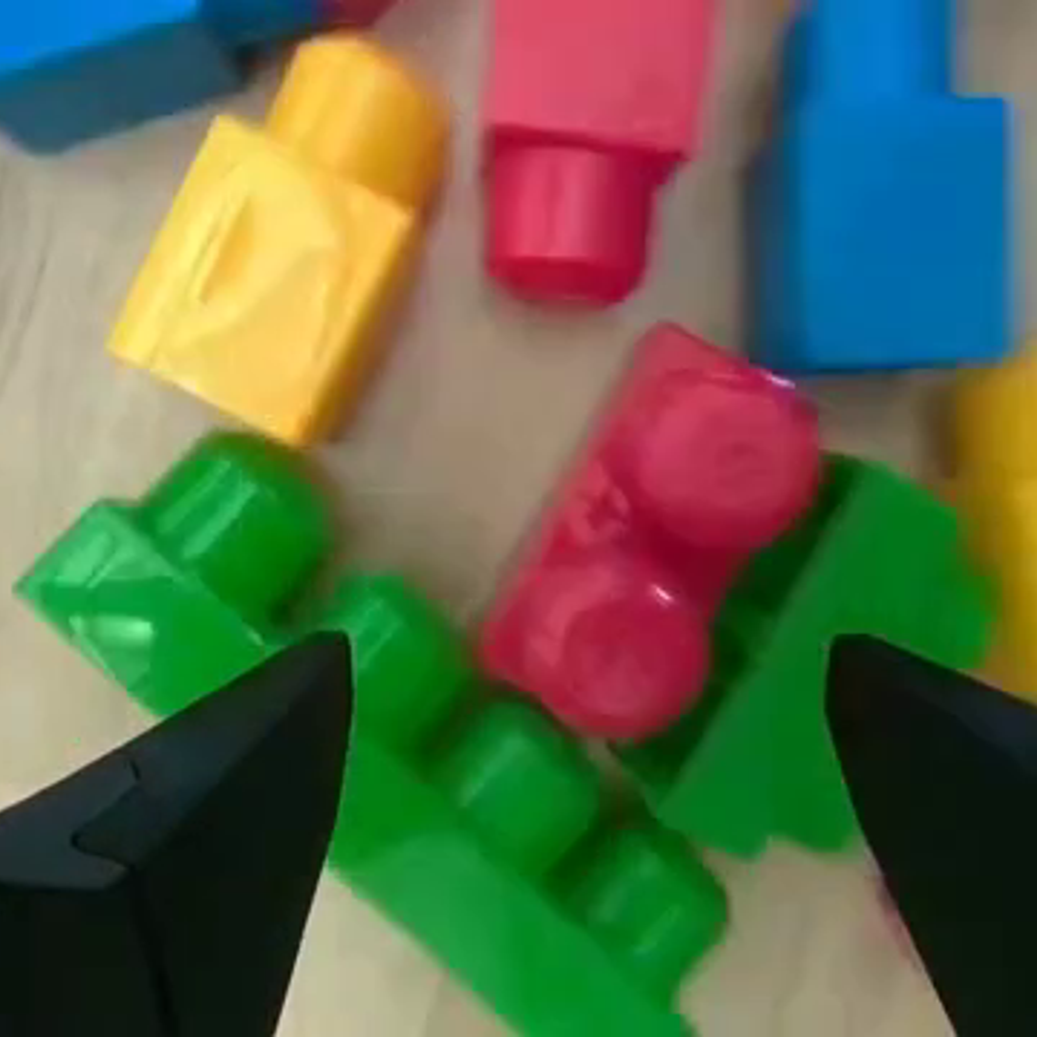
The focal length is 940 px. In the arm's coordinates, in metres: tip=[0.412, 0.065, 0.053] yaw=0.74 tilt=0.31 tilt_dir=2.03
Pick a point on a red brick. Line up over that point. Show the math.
Red brick: at (640, 563)
Going straight down, the gripper lands at: (561, 656)
Error right in the image ~ 0.011 m
Error up in the image ~ 0.013 m
Image right, in the arm's axes = (cos(yaw), sin(yaw)) = (cos(0.74), sin(0.74)) = (0.738, 0.674)
Image up, in the arm's axes = (-sin(yaw), cos(yaw)) = (-0.674, 0.738)
Move = error right * image right + error up * image up = 0.011 * (0.738, 0.674) + 0.013 * (-0.674, 0.738) = (-0.001, 0.017) m
Target = tip + move = (0.412, 0.065) + (-0.001, 0.017) = (0.411, 0.082) m
Distance to move = sqrt((-0.001)**2 + 0.017**2) = 0.017 m
Already lined up (within 0.02 m)? 0.017 < 0.02, so yes
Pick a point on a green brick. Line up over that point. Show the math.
Green brick: at (436, 733)
Going straight down, the gripper lands at: (561, 656)
Error right in the image ~ -0.018 m
Error up in the image ~ -0.015 m
Image right, in the arm's axes = (cos(yaw), sin(yaw)) = (cos(0.74), sin(0.74)) = (0.738, 0.674)
Image up, in the arm's axes = (-sin(yaw), cos(yaw)) = (-0.674, 0.738)
Move = error right * image right + error up * image up = -0.018 * (0.738, 0.674) + (-0.015) * (-0.674, 0.738) = (-0.003, -0.023) m
Target = tip + move = (0.412, 0.065) + (-0.003, -0.023) = (0.409, 0.042) m
Distance to move = sqrt((-0.003)**2 + (-0.023)**2) = 0.023 m
Already lined up (within 0.02 m)? 0.023 >= 0.02, so no
